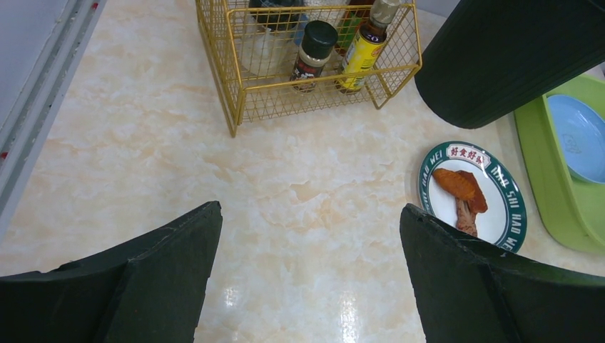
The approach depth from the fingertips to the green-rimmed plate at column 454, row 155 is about 27.5 centimetres.
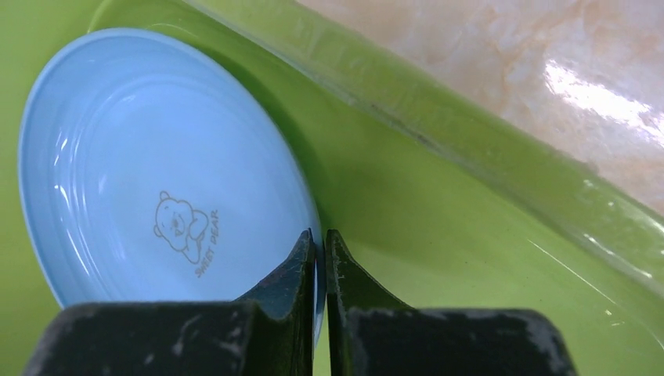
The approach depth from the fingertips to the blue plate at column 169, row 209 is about 3.4 centimetres.
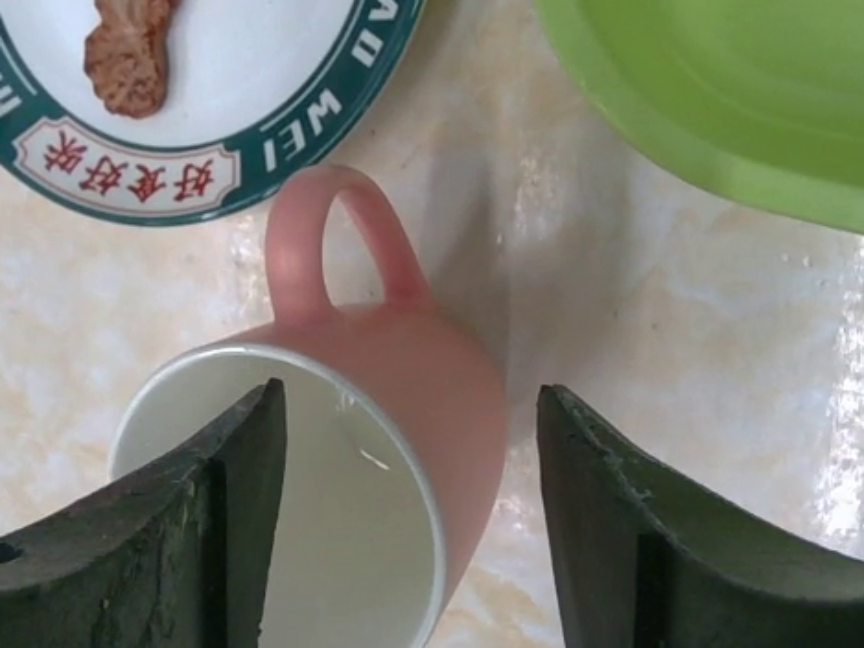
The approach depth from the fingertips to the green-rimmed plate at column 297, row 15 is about 14.6 centimetres.
